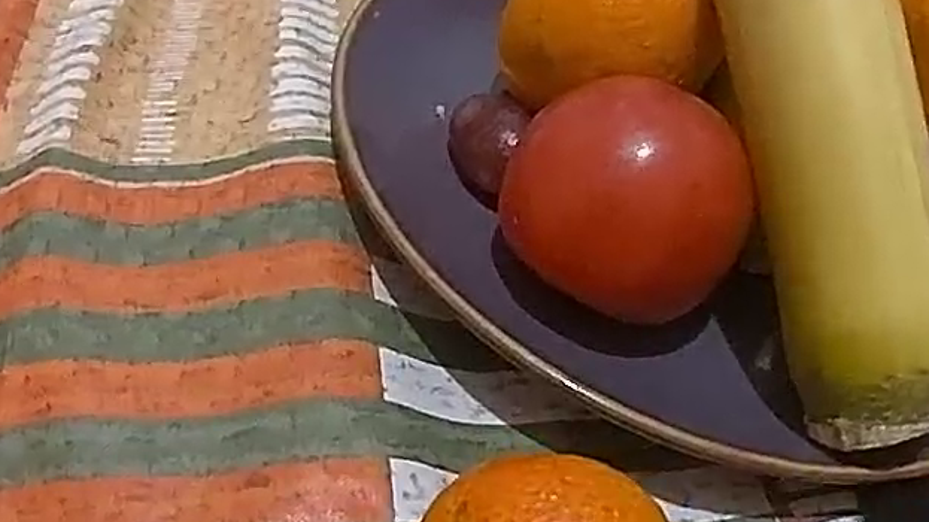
Confirm or deny: the tomato is wider than 110 millimeters. Yes or no? No
Looking at this photo, what's the depth of the dark plate? Reply in plain English. The distance from the camera to the dark plate comes out to 175 millimeters.
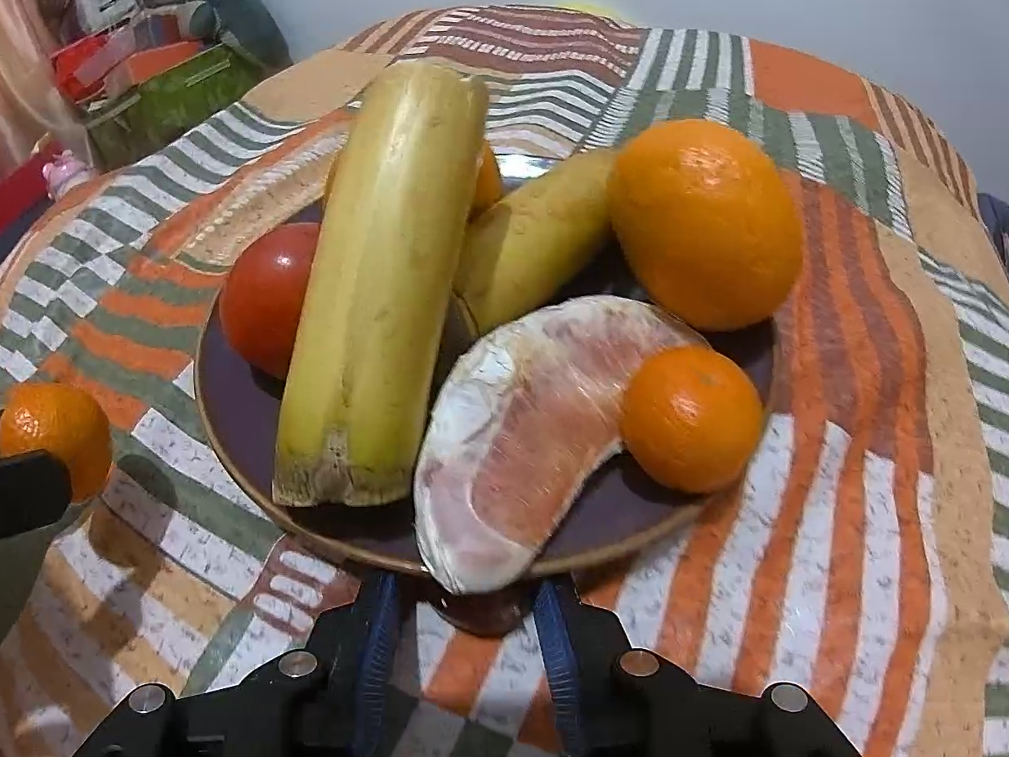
Confirm or deny: the peeled pomelo segment is wider than 16 millimeters. Yes or no? Yes
Looking at this photo, what's the depth of the red tomato? Reply in plain English. The distance from the camera to the red tomato comes out to 123 millimeters.
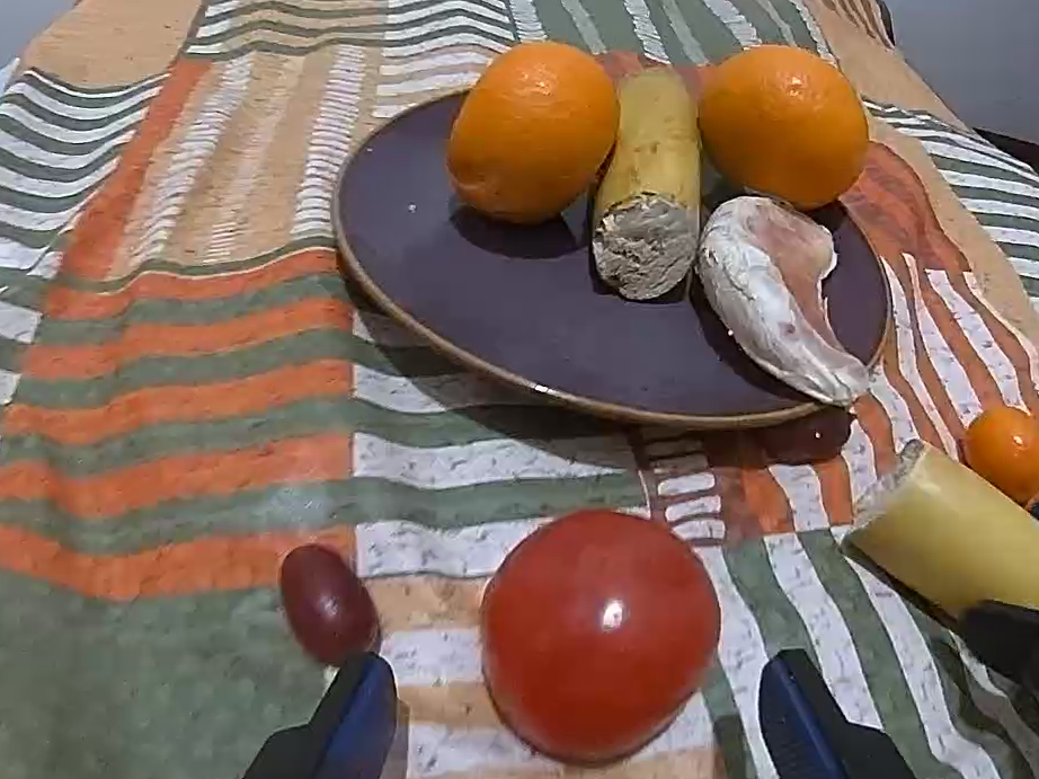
Confirm or deny: the red tomato at (601, 611) is wider than 100 millimeters. Yes or no? No
Looking at this photo, what's the depth of the dark plate? Reply in plain English. The distance from the camera to the dark plate comes out to 203 millimeters.
